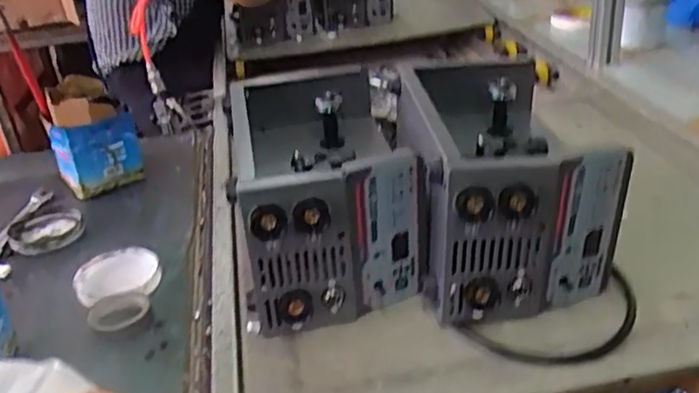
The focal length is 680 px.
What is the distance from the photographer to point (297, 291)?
2.063 feet

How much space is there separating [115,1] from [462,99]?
84.1 cm

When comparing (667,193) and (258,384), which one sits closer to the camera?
(258,384)

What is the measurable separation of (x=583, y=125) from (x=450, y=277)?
0.440 metres

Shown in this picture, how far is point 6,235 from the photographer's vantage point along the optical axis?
82.1cm

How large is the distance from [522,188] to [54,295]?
507 mm

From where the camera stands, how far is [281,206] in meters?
0.584

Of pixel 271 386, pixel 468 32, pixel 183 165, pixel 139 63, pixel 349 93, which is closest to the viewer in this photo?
pixel 271 386

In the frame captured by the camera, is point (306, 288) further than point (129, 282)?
No

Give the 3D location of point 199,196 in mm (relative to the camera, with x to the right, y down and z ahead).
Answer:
(-202, -1, 912)

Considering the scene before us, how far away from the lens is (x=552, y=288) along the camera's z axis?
63.8cm

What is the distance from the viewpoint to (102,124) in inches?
35.47

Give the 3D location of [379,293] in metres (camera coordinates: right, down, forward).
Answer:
(0.029, 0.093, 0.651)

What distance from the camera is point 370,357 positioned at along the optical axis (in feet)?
2.031

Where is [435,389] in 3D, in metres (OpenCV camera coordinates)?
(0.072, 0.163, 0.570)

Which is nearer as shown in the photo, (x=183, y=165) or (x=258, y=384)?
(x=258, y=384)

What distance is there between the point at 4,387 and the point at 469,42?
138.9cm

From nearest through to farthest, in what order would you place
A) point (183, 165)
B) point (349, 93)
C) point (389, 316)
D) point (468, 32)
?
point (389, 316) < point (349, 93) < point (183, 165) < point (468, 32)

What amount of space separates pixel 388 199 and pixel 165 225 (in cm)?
36.8

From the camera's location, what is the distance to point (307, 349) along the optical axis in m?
0.618

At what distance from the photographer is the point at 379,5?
5.003 feet

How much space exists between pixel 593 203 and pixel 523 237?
0.089 meters

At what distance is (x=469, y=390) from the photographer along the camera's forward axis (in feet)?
1.850
